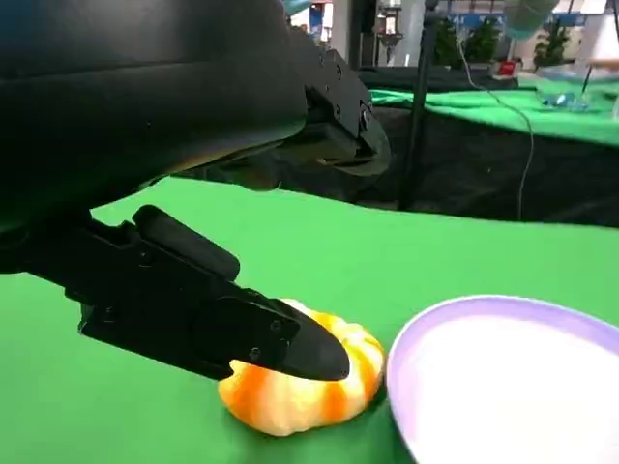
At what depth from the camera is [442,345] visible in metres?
0.284

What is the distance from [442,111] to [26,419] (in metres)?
0.787

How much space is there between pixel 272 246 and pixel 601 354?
318 millimetres

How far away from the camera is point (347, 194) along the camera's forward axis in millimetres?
892

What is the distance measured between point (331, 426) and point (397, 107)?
0.715 meters

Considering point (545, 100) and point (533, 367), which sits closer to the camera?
point (533, 367)

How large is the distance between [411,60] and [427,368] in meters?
1.494

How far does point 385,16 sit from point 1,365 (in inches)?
56.31

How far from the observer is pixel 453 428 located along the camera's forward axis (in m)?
0.224

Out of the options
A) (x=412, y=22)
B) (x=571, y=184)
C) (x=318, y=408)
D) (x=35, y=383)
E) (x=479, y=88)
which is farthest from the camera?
(x=412, y=22)

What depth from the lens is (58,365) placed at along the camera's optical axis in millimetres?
276

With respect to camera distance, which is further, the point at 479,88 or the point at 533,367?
the point at 479,88

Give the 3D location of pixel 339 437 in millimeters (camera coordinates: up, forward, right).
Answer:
(-121, 224, 15)

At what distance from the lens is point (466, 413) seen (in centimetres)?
23.4

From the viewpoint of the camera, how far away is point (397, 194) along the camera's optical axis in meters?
0.868

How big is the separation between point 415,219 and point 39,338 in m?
0.426

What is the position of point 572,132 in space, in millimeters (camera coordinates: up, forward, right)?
(196, 729, 498)

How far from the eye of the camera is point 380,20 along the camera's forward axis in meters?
1.325

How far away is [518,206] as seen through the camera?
0.811 meters

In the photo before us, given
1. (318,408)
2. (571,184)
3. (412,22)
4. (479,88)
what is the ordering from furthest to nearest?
(412,22)
(479,88)
(571,184)
(318,408)

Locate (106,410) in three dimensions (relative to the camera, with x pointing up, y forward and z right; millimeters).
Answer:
(-114, 241, -133)

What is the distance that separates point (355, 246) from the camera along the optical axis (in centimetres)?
44.5

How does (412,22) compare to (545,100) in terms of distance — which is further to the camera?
(412,22)
